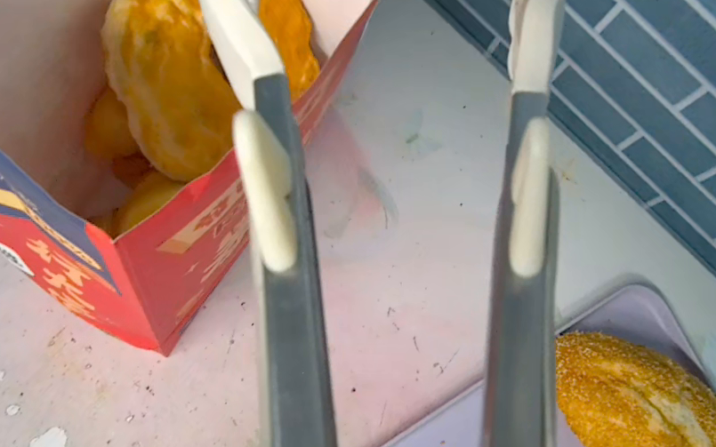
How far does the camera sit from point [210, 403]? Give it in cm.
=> Looks like 43.6cm.
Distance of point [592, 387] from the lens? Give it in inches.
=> Its depth is about 17.9in.
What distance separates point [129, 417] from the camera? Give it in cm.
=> Close to 42.4cm.
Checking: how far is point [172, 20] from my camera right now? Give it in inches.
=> I'd estimate 12.5in.
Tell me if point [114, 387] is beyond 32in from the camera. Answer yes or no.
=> No
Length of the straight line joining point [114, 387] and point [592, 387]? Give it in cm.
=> roughly 34.5cm
